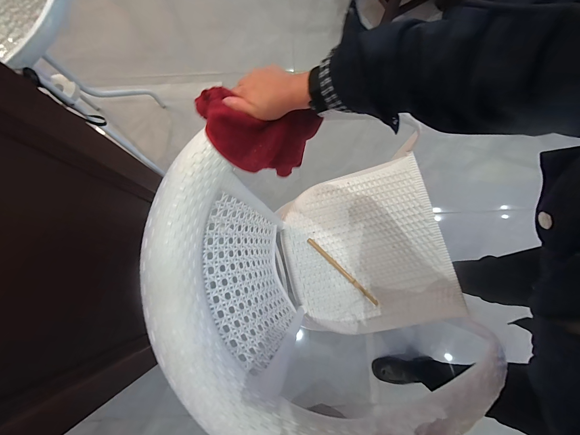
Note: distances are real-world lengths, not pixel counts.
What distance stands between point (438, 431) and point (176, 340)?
1.321ft

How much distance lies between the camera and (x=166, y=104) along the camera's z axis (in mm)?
1262

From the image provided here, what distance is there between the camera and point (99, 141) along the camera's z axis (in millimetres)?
592

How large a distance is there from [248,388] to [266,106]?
0.423 m

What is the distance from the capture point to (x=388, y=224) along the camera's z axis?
2.423ft

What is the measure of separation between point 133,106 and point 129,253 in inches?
34.35

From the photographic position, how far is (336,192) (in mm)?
759

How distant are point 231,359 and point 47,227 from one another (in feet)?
1.790

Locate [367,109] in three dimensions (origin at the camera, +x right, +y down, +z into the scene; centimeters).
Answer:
(11.2, -15.5, 37.7)

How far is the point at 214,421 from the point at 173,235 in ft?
0.836

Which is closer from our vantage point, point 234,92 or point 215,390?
point 215,390

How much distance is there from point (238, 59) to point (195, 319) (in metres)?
1.356

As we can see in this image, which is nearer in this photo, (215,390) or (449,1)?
(215,390)

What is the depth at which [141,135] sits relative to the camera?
4.565ft

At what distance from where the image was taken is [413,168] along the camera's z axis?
30.29 inches

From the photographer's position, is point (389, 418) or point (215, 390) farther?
point (389, 418)

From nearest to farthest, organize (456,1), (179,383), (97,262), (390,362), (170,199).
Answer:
(179,383), (170,199), (97,262), (390,362), (456,1)

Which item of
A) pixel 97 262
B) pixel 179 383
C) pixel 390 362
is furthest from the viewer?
pixel 390 362

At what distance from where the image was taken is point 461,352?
1.034m

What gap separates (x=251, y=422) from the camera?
0.347 m

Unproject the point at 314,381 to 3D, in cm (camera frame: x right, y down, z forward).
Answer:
(9.9, 66.0, 105.4)

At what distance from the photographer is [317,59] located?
4.440 feet

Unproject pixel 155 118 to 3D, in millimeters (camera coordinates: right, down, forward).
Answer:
(-667, -494, 1302)
